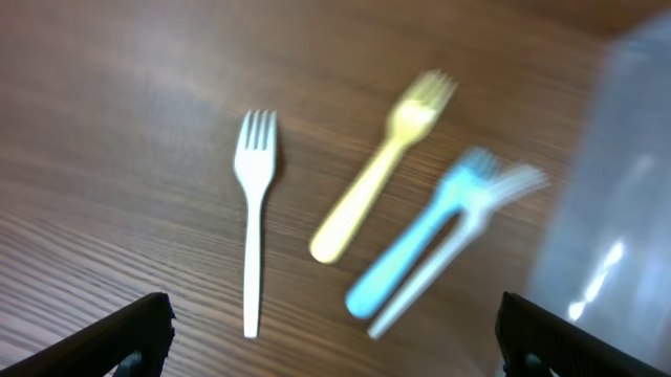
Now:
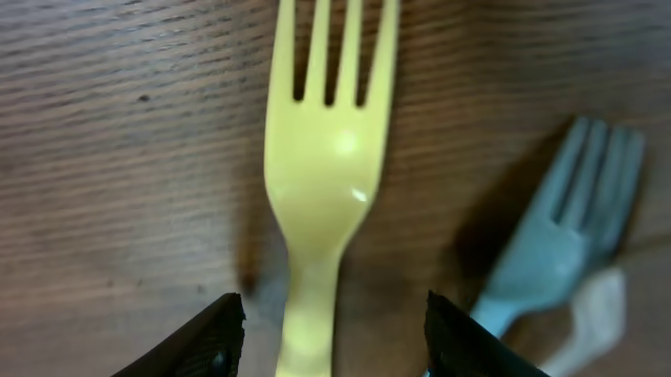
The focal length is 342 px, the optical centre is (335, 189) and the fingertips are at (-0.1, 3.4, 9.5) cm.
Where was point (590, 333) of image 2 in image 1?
[475, 219]
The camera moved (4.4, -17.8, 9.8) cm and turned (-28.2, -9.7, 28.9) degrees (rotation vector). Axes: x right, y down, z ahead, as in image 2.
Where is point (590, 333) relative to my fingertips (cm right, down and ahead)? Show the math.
Same point in image 1: (475, 219)
Lens distortion: small
Corrected for the turn = (475, 219) rotated by (28.2, 9.7, -28.9) degrees = (522, -68)
Shift in y = -68 - 333 = -401 px
Pixels from centre = -68 - 189 = -257 px
Depth = (focal length * move down - pixels from centre * move ahead) / shift = (342 * (-17.8) - (-257) * 9.8) / (-401) = (-6087.6 - (-2518.6)) / (-401) = -3569 / (-401) = 8.9 cm
Right of the camera = (x - centre x) * depth / focal length = (590 - 335) * 8.9 / 342 = 6.6 cm
Down from the camera = (y - centre y) * depth / focal length = (333 - 189) * 8.9 / 342 = 3.7 cm
Offset = (right, down, depth) - fingertips = (6.6, 3.7, 8.9) - (-0.1, 3.4, 9.5) = (6.7, 0.3, -0.6) cm
Between the fingers? no
